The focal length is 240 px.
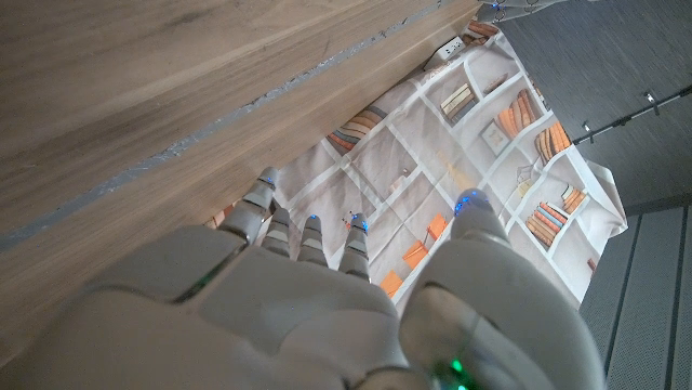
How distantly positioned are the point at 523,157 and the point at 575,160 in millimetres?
245

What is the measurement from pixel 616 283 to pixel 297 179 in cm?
189.9

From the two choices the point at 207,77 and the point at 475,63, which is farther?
the point at 475,63

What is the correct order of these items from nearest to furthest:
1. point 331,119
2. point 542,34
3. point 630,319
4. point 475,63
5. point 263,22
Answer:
1. point 263,22
2. point 331,119
3. point 475,63
4. point 630,319
5. point 542,34

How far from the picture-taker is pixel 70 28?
0.414 feet

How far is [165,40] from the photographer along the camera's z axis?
0.538 ft

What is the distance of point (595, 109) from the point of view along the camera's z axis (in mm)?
1621

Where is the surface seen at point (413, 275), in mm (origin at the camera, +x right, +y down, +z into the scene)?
(151, 159, 578)

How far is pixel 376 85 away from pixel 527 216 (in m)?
0.574

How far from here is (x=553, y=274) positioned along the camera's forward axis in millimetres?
706

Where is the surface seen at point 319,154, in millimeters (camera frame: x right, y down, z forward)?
(-76, -112, 597)

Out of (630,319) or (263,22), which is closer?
(263,22)

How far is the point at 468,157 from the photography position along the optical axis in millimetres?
713

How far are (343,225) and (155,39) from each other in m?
0.446

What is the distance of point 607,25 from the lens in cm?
131.9

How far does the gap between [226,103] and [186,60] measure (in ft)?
0.228

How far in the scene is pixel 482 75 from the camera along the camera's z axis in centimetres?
78.1

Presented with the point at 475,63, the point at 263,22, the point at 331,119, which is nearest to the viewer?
the point at 263,22

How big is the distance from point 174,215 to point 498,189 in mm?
794

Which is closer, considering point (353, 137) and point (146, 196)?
point (146, 196)

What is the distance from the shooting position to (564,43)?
4.877ft

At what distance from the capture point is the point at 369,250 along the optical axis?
1.854 feet

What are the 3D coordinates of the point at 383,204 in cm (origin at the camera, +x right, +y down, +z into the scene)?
(8.2, 0.1, 59.7)
